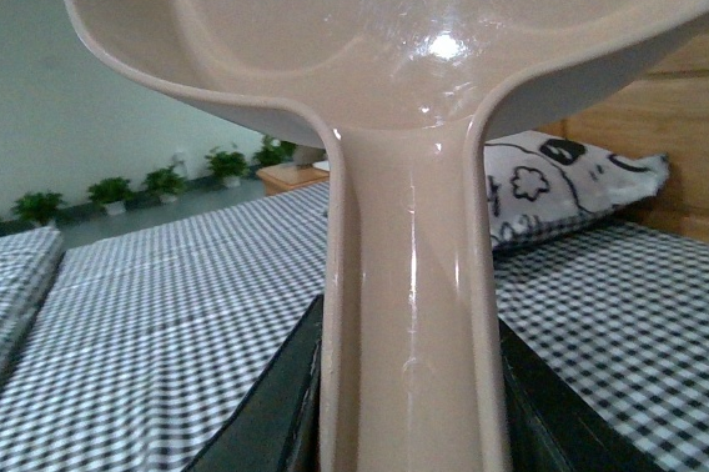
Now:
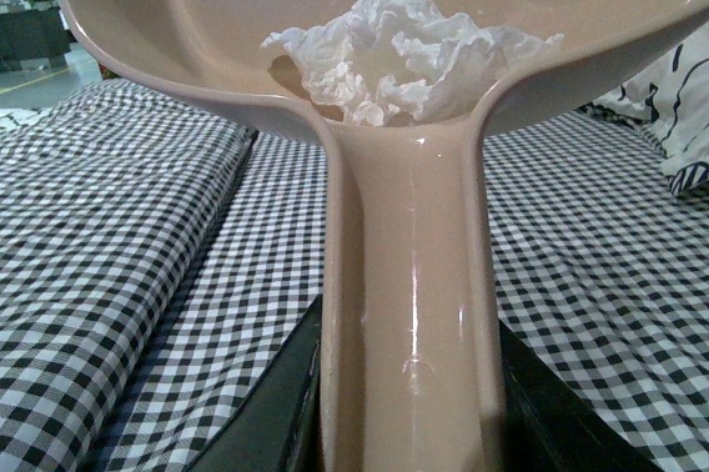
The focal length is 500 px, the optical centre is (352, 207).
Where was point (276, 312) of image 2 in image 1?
hidden
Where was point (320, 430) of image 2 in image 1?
on the gripper
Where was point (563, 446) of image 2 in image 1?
on the gripper
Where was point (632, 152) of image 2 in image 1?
hidden
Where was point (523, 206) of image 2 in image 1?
hidden
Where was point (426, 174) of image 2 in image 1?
moved
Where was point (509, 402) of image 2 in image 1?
on the gripper
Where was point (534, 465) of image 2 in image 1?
on the gripper
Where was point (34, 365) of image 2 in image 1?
out of view
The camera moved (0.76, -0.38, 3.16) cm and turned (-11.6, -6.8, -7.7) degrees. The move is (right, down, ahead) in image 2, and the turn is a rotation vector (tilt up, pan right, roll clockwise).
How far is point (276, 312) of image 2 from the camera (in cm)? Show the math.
Match in image 1: hidden, so can't triangulate
Depth ≈ 52.5 cm
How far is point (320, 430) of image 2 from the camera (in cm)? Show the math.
Match in image 1: it moves with the camera, so can't triangulate
Depth ≈ 7.4 cm
